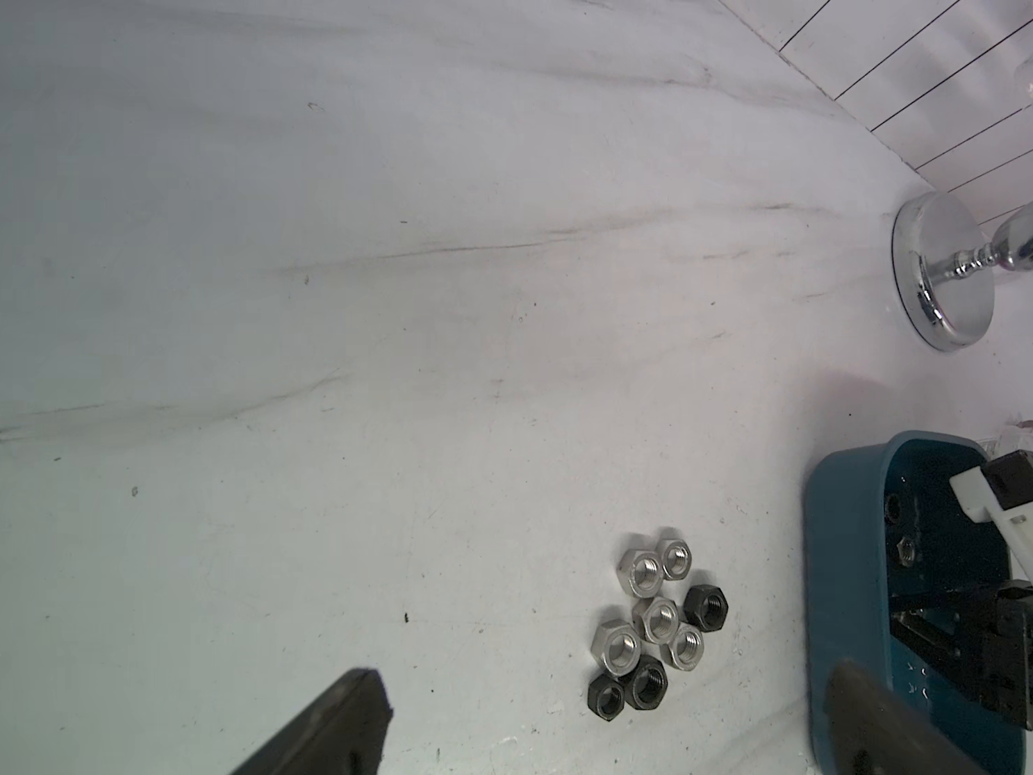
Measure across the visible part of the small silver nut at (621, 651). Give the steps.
Physical span ≈ 2.9 cm
Edge pixels: (599, 625), (634, 666)
Span in pixels = √((634 - 599)² + (666 - 625)²) = 54 px
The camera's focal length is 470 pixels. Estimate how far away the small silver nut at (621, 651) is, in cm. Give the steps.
Distance = focal length × physical span / span in pixels = 470 × 2.9 / 54 = 25.2 cm
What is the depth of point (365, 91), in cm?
22.7
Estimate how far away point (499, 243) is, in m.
0.253
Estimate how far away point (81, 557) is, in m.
0.164
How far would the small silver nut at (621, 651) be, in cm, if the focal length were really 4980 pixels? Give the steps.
Distance = focal length × physical span / span in pixels = 4980 × 2.9 / 54 = 267.4 cm
